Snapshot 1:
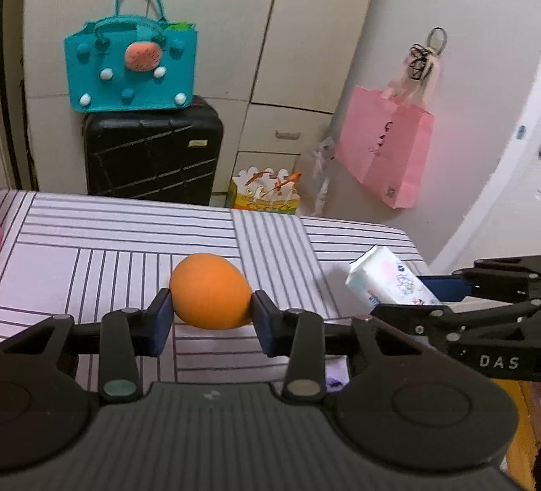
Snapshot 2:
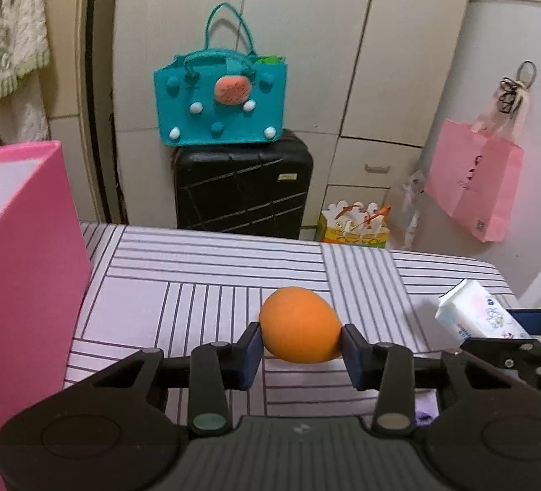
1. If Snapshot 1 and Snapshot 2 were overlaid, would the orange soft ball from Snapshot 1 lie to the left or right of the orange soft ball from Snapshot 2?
Left.
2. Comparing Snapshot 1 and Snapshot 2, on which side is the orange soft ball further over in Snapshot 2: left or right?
Right.
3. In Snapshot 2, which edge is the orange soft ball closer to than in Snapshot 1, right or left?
Right.
